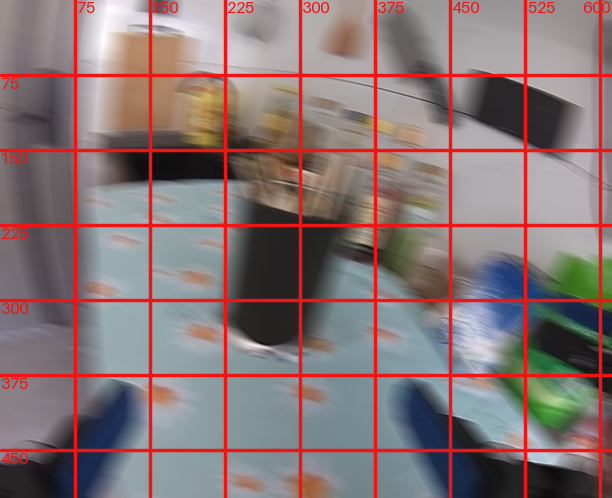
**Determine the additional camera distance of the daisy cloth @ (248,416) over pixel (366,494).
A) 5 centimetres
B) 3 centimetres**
A

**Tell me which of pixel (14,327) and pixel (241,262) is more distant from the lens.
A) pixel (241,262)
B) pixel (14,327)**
B

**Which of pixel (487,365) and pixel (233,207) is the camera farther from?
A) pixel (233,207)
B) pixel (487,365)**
A

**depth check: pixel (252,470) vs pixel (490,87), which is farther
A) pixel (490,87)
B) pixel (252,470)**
A

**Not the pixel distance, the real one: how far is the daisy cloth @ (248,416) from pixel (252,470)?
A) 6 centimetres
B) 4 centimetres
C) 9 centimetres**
A

